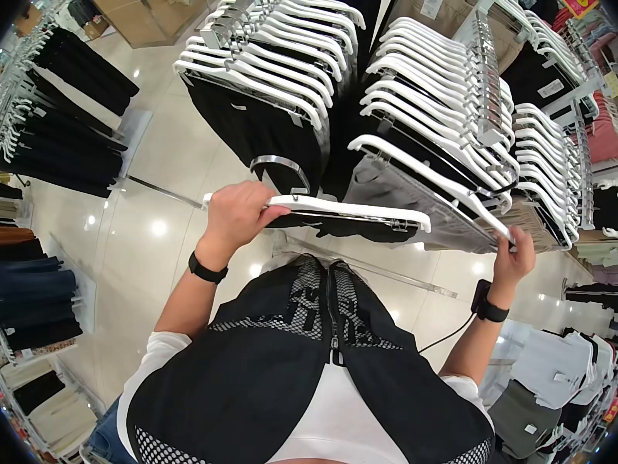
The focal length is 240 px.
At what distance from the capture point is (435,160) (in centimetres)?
38.5

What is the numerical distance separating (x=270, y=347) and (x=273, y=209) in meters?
0.175

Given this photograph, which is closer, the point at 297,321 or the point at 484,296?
the point at 297,321

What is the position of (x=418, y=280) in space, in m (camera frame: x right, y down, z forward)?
(0.766, 0.347, 1.520)

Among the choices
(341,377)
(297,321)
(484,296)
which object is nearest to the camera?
(341,377)

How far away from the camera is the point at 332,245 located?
5.051 feet

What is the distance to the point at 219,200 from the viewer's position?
31.1cm

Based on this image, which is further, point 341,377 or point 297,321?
point 297,321

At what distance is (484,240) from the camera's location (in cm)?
34.9

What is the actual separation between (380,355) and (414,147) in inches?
14.27

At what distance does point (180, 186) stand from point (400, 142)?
59.90 inches

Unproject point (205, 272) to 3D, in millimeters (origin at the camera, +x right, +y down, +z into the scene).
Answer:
(-158, 63, 334)

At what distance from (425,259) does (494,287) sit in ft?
4.201

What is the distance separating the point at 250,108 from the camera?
16.63 inches

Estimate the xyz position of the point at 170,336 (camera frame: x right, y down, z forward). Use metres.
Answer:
(-0.221, 0.169, 0.306)

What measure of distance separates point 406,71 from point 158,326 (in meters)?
0.619

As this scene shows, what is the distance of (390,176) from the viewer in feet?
1.223

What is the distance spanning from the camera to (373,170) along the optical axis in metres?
0.385

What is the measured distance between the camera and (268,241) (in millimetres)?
1416

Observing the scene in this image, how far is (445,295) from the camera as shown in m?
1.526

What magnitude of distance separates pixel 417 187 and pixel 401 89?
0.183 metres

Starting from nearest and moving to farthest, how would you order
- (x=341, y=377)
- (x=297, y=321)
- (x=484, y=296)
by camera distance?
1. (x=341, y=377)
2. (x=297, y=321)
3. (x=484, y=296)
